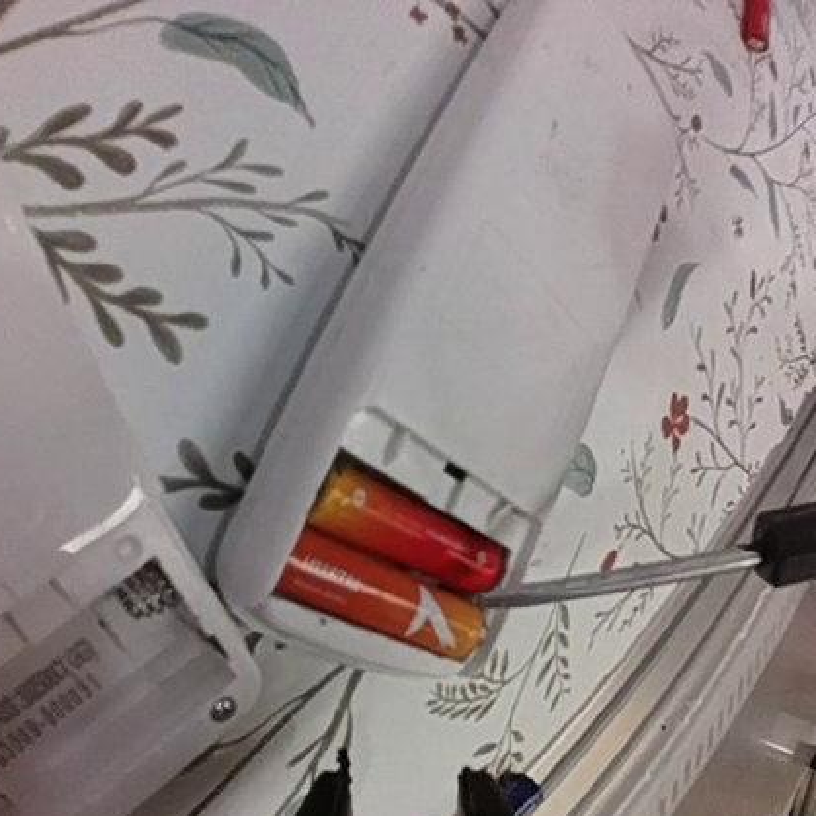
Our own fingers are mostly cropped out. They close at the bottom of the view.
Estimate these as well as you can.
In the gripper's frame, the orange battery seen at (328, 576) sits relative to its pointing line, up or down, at three centimetres up.
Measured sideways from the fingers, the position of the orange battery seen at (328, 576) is one centimetre to the left.
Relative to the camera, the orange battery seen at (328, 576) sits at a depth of nine centimetres.
